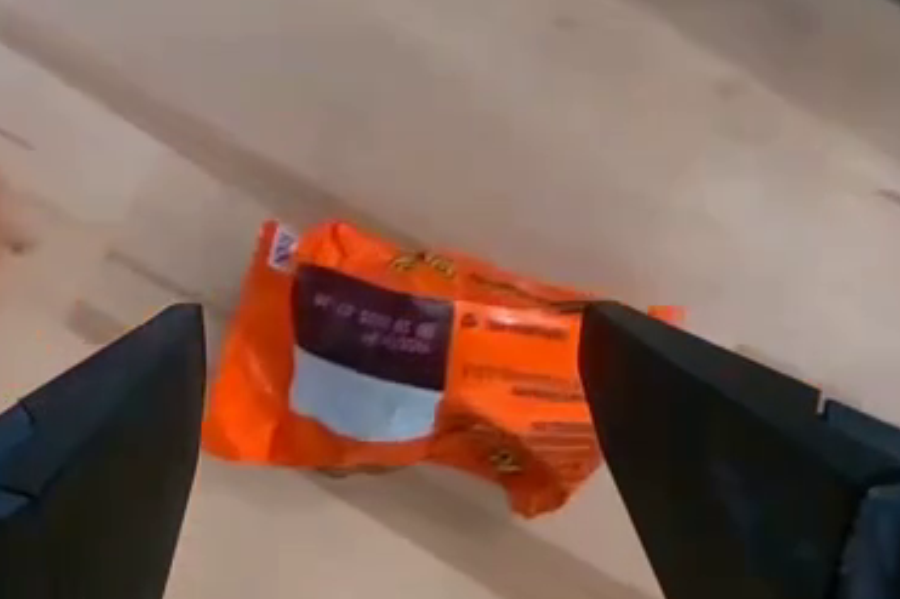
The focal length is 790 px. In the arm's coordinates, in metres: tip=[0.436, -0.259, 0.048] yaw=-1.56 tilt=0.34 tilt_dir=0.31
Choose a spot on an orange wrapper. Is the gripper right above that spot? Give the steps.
Orange wrapper: pixel (401, 348)
Going straight down, the gripper lands at: (414, 311)
Error right in the image ~ -0.002 m
Error up in the image ~ -0.006 m
Image right, in the arm's axes = (cos(yaw), sin(yaw)) = (cos(-1.56), sin(-1.56)) = (0.011, -1.000)
Image up, in the arm's axes = (-sin(yaw), cos(yaw)) = (1.000, 0.011)
Move = error right * image right + error up * image up = -0.002 * (0.011, -1.000) + (-0.006) * (1.000, 0.011) = (-0.006, 0.002) m
Target = tip + move = (0.436, -0.259) + (-0.006, 0.002) = (0.430, -0.257) m
Distance to move = sqrt((-0.006)**2 + 0.002**2) = 0.006 m
Lined up (within 0.02 m)? 0.006 < 0.02, so yes
